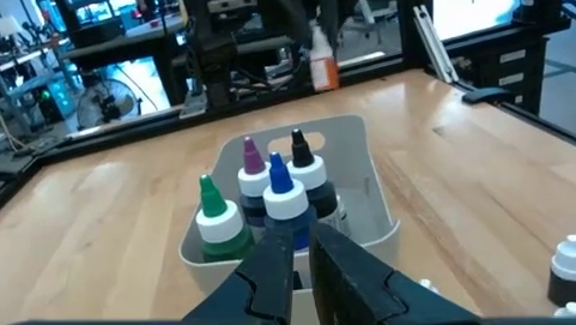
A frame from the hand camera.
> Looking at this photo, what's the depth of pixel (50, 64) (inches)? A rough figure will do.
170 in
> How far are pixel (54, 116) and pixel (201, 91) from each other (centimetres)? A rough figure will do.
421 cm
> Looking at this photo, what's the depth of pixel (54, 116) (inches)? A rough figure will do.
166 in
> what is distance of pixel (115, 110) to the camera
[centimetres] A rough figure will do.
327 cm
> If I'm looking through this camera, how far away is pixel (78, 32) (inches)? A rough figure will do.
44 in
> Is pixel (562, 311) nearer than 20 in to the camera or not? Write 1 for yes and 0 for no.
1
